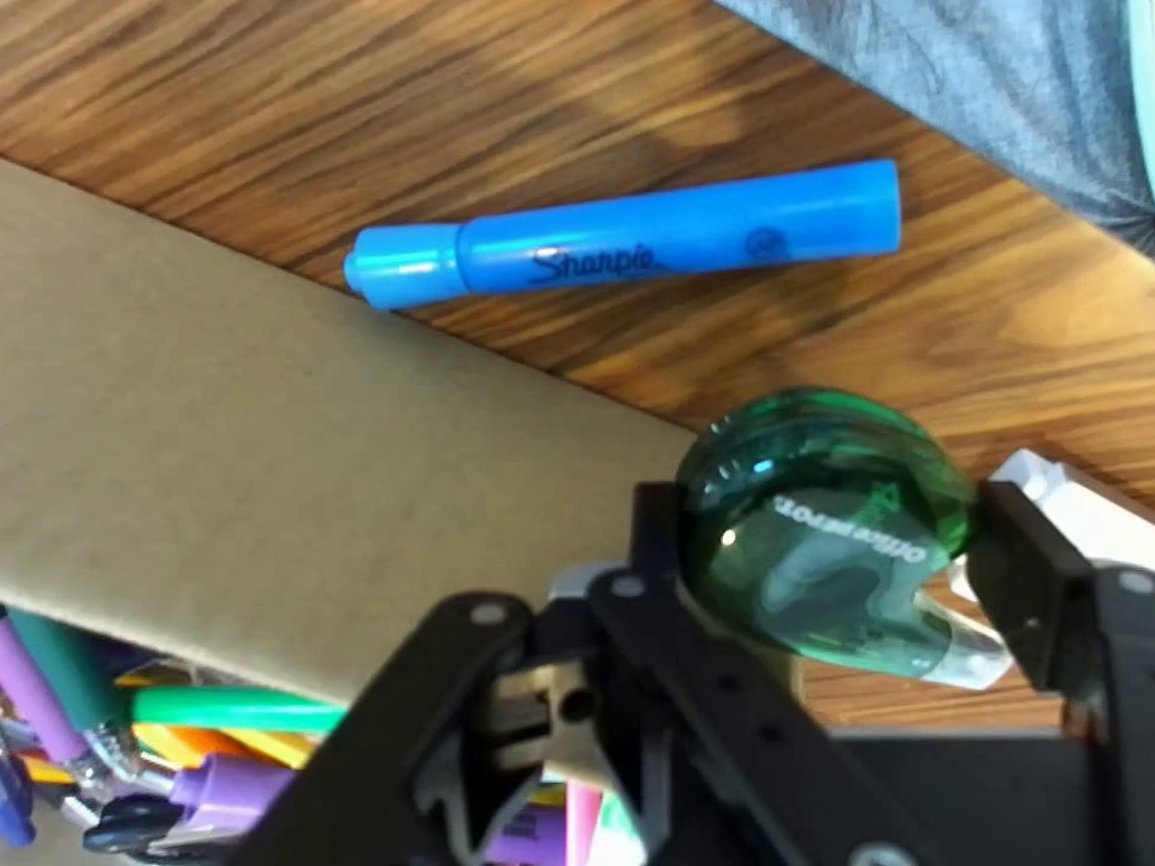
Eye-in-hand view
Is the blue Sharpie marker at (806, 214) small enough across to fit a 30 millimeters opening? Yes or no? yes
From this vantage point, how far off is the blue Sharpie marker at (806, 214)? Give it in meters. That's 0.176 meters.
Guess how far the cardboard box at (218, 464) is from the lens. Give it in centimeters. Around 16.2 centimeters.
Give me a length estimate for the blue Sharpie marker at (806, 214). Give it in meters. That's around 0.119 meters.
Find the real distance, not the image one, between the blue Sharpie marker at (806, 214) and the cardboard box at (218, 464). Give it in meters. Just about 0.122 meters.
